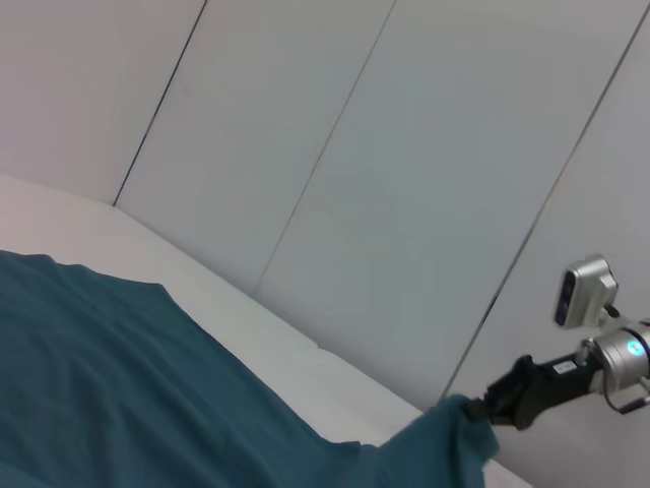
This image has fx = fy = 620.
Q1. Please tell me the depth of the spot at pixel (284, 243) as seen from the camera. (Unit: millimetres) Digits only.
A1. 1093

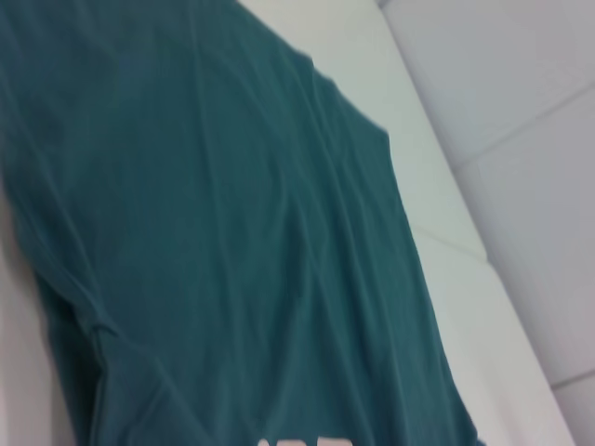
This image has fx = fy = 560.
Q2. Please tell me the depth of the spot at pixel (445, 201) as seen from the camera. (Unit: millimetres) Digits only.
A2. 858

